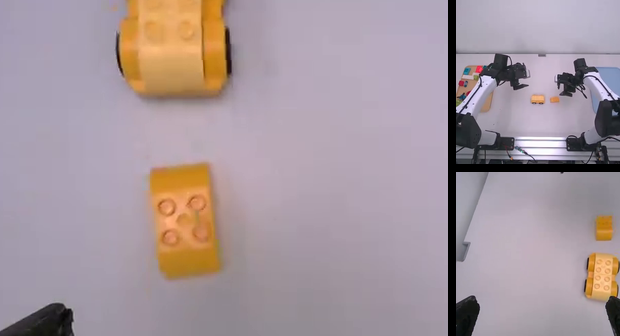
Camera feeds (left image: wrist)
Seen from the camera, the block near column 184, row 220 lies at a depth of 212 mm.
The distance separating the point at column 341, row 210 and the block near column 184, row 220 is roughly 91 mm.
From the viewpoint of this photo, the point at column 182, row 47 is 204 mm away.
The camera is separated from the point at column 159, row 69 by 209 mm.
The distance from the camera to the point at column 341, row 210 is 230 mm.
Taking depth into account, the point at column 282, row 261 and the point at column 297, row 330 are 40 mm apart.
The camera sees the point at column 74, row 297 at a depth of 229 mm.
The depth of the point at column 297, row 330 is 222 mm.
